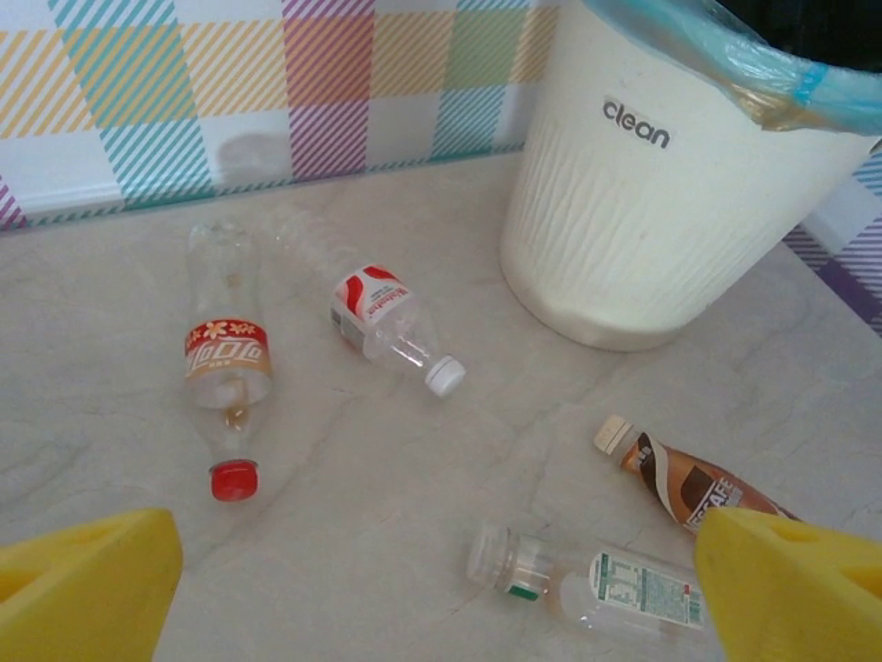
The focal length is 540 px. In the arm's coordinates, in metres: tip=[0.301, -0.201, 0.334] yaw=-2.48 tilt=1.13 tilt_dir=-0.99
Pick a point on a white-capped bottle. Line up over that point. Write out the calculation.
White-capped bottle: at (389, 327)
Going straight down, the gripper lands: below the image
Offset right in the image ~ 0.008 m
Offset up in the image ~ 0.245 m
Image right, in the arm's axes = (cos(yaw), sin(yaw)) = (cos(-2.48), sin(-2.48)) = (-0.789, -0.614)
Image up, in the arm's axes = (-sin(yaw), cos(yaw)) = (0.614, -0.789)
Move = offset right * image right + offset up * image up = 0.008 * (-0.789, -0.614) + 0.245 * (0.614, -0.789) = (0.144, -0.198) m
Goal = tip + move = (0.301, -0.201) + (0.144, -0.198) = (0.445, -0.399) m
Distance to move = sqrt(0.144**2 + (-0.198)**2) = 0.245 m
Lined up before the move (within 0.02 m)? 0.245 >= 0.02, so no
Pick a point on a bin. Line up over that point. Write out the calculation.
Bin: at (648, 235)
Going straight down, the gripper lands: below the image
Offset right in the image ~ 0.183 m
Offset up in the image ~ 0.267 m
Image right, in the arm's axes = (cos(yaw), sin(yaw)) = (cos(-2.48), sin(-2.48)) = (-0.789, -0.614)
Image up, in the arm's axes = (-sin(yaw), cos(yaw)) = (0.614, -0.789)
Move = offset right * image right + offset up * image up = 0.183 * (-0.789, -0.614) + 0.267 * (0.614, -0.789) = (0.020, -0.323) m
Goal = tip + move = (0.301, -0.201) + (0.020, -0.323) = (0.321, -0.524) m
Distance to move = sqrt(0.020**2 + (-0.323)**2) = 0.324 m
Lined up before the move (within 0.02 m)? 0.324 >= 0.02, so no
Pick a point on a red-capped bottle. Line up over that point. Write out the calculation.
Red-capped bottle: at (228, 359)
Going straight down, the gripper lands: below the image
Offset right in the image ~ -0.107 m
Offset up in the image ~ 0.198 m
Image right, in the arm's axes = (cos(yaw), sin(yaw)) = (cos(-2.48), sin(-2.48)) = (-0.789, -0.614)
Image up, in the arm's axes = (-sin(yaw), cos(yaw)) = (0.614, -0.789)
Move = offset right * image right + offset up * image up = -0.107 * (-0.789, -0.614) + 0.198 * (0.614, -0.789) = (0.206, -0.091) m
Goal = tip + move = (0.301, -0.201) + (0.206, -0.091) = (0.507, -0.292) m
Distance to move = sqrt(0.206**2 + (-0.091)**2) = 0.225 m
Lined up before the move (within 0.02 m)? 0.225 >= 0.02, so no
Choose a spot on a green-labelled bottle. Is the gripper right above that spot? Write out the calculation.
Green-labelled bottle: at (593, 579)
Going straight down, the gripper lands: below the image
Offset right in the image ~ 0.148 m
Offset up in the image ~ 0.060 m
Image right, in the arm's axes = (cos(yaw), sin(yaw)) = (cos(-2.48), sin(-2.48)) = (-0.789, -0.614)
Image up, in the arm's axes = (-sin(yaw), cos(yaw)) = (0.614, -0.789)
Move = offset right * image right + offset up * image up = 0.148 * (-0.789, -0.614) + 0.060 * (0.614, -0.789) = (-0.080, -0.138) m
Goal = tip + move = (0.301, -0.201) + (-0.080, -0.138) = (0.221, -0.339) m
Distance to move = sqrt((-0.080)**2 + (-0.138)**2) = 0.160 m
Lined up (within 0.02 m)? 0.160 >= 0.02, so no
